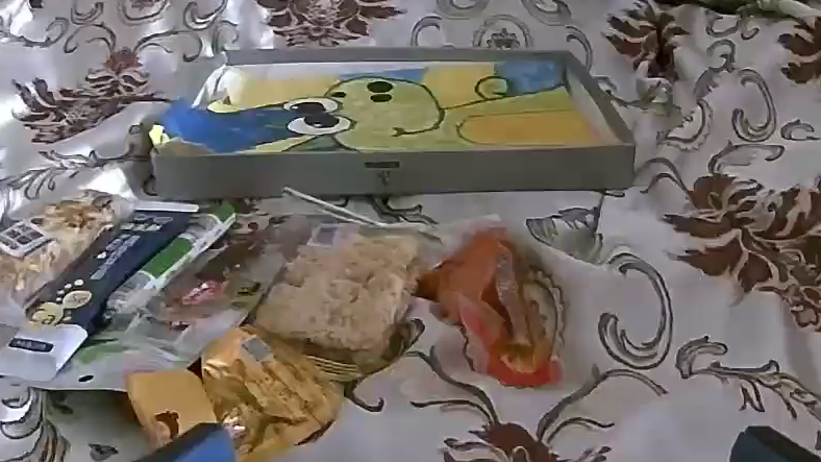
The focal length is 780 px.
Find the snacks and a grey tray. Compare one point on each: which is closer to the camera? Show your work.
Snacks: pixel (287, 304), depth ≈ 40.0 cm
Grey tray: pixel (391, 179), depth ≈ 54.1 cm
Comparison: 40.0 < 54.1
Closer: snacks
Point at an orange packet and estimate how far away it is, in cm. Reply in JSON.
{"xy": [498, 304], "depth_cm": 40.6}
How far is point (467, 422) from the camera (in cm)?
33.2
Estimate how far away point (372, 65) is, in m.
0.751
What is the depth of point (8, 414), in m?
0.285
